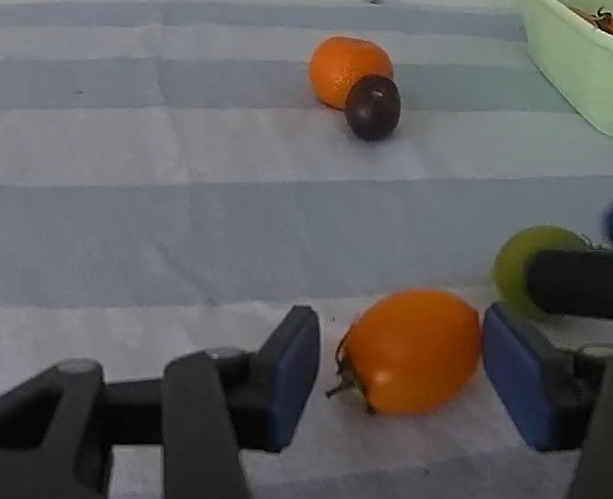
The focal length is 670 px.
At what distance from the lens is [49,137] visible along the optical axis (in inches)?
10.09

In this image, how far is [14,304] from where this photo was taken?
0.183 meters

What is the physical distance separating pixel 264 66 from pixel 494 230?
0.519 ft

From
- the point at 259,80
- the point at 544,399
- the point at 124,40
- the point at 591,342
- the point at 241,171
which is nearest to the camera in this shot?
the point at 544,399

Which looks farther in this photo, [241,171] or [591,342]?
[241,171]

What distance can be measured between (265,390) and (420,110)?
228 mm

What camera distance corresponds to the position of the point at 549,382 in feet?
0.343

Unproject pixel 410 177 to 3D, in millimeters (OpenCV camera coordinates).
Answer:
(40, -28, 256)

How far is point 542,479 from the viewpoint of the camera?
0.501 ft

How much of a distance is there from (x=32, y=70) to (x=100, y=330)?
182 mm

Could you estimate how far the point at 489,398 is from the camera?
6.79 inches

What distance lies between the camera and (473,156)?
275mm

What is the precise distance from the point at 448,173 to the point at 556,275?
0.104m

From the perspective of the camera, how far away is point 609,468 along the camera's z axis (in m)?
0.068

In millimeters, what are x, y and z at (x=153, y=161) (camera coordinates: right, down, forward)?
(-58, -32, 249)

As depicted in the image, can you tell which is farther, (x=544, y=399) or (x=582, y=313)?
(x=582, y=313)

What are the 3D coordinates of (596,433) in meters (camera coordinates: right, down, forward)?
(0.035, 0.024, 0.076)

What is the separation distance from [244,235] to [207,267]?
20 millimetres

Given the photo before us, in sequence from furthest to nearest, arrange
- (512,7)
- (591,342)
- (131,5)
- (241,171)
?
(512,7)
(131,5)
(241,171)
(591,342)

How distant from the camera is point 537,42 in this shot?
0.357 meters

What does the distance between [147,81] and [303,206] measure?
0.121 metres

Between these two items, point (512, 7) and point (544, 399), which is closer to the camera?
point (544, 399)

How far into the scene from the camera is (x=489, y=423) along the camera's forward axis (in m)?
0.167
